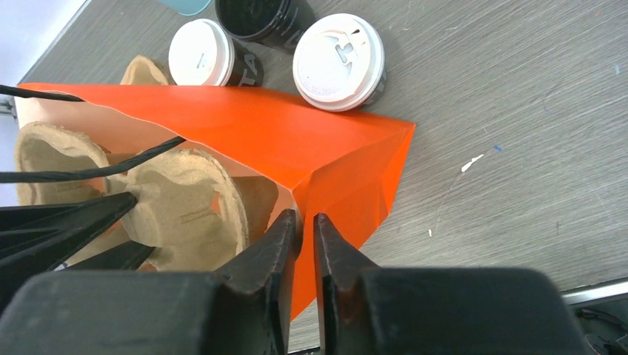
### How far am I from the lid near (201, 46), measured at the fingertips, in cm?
29.6 cm, roughly.

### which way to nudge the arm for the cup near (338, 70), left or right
That's right.

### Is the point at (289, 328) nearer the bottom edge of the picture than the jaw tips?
Yes.

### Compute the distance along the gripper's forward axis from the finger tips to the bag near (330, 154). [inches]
1.9 in forward.

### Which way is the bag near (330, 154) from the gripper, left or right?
That's right.

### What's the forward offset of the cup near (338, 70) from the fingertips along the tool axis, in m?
Approx. 0.185 m.

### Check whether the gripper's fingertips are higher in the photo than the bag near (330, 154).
No.

